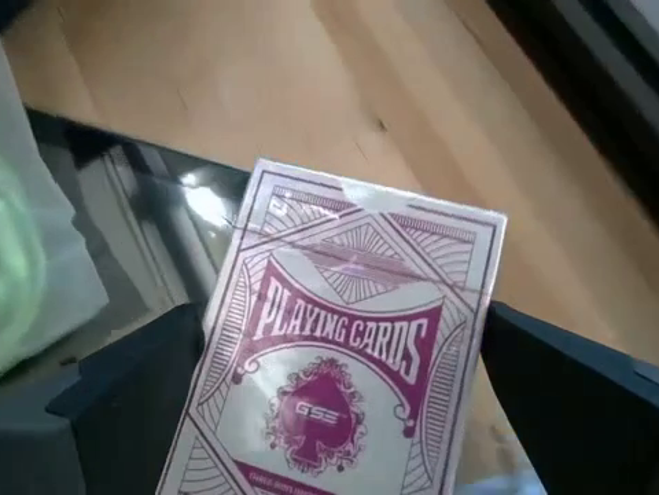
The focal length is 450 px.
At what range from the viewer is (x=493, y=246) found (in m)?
0.110

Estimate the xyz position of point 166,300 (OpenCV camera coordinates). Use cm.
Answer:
(-4.6, 1.5, 12.3)

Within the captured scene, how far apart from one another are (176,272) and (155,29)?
8.2 centimetres

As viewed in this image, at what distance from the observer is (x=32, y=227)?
0.126 meters

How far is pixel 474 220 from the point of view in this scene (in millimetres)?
112

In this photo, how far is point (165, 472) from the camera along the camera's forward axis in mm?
97

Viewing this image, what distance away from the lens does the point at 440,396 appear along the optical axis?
102mm

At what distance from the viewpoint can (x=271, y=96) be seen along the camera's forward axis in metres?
0.137

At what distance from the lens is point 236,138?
0.134m

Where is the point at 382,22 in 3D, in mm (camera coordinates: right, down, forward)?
(17, -71, 142)

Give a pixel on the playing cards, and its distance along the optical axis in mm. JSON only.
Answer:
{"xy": [338, 337], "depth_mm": 105}

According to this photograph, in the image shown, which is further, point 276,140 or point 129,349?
point 276,140

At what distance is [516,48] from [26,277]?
6.36 inches

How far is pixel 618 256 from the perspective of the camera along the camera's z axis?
0.415 feet

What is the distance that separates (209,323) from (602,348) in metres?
0.081

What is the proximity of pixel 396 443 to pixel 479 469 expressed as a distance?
0.098 ft

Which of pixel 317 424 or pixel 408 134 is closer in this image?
pixel 317 424

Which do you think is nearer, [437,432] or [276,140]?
[437,432]
